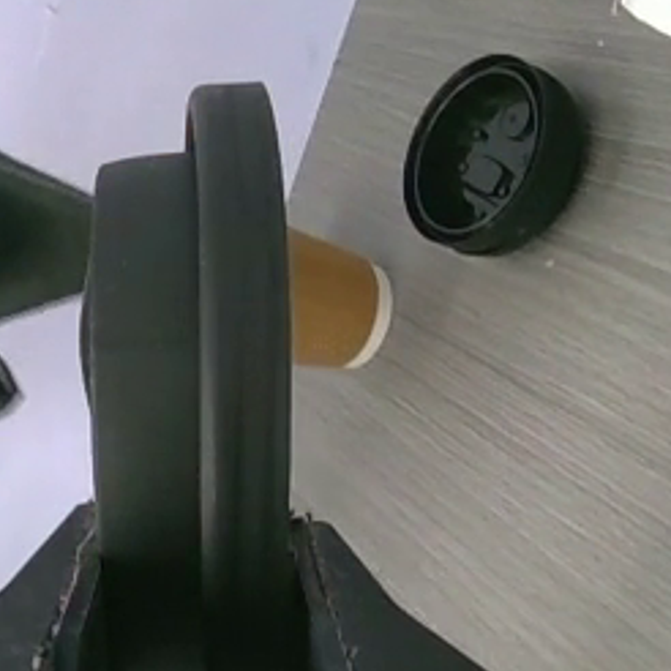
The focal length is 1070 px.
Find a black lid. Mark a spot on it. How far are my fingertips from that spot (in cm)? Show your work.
Where the fingertips would meet: pixel (212, 543), depth ≈ 14.9 cm
Black lid: pixel (497, 143), depth ≈ 50.5 cm
Forward = object depth - fingertip depth = 50.5 - 14.9 = 35.6 cm
Right of the fingertips ≈ 12.8 cm
Down from the fingertips ≈ -14.6 cm
Straight-line distance = √(forward² + right² + down²) = √(35.6² + 12.8² + (-14.6)²) = 40.6 cm
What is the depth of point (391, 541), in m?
0.56
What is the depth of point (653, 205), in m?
0.44
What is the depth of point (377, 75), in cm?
65.0
